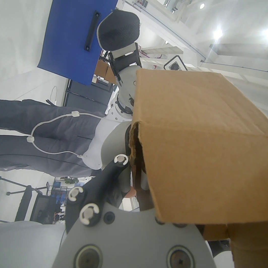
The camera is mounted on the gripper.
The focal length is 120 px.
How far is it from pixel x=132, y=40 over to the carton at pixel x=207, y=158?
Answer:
Estimated: 178 millimetres.
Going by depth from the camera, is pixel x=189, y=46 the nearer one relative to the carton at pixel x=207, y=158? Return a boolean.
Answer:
false
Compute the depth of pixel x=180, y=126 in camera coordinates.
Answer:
76 millimetres from the camera.
